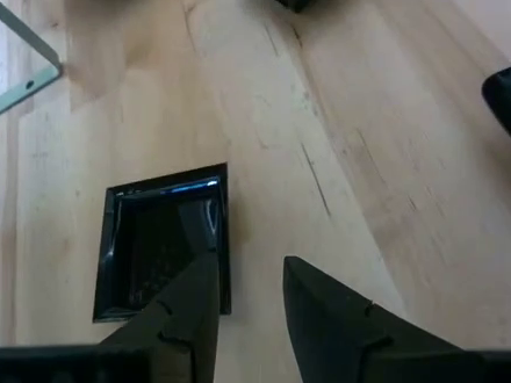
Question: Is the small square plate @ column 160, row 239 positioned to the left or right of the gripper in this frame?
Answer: left

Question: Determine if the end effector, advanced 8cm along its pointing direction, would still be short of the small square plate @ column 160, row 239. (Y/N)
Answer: N

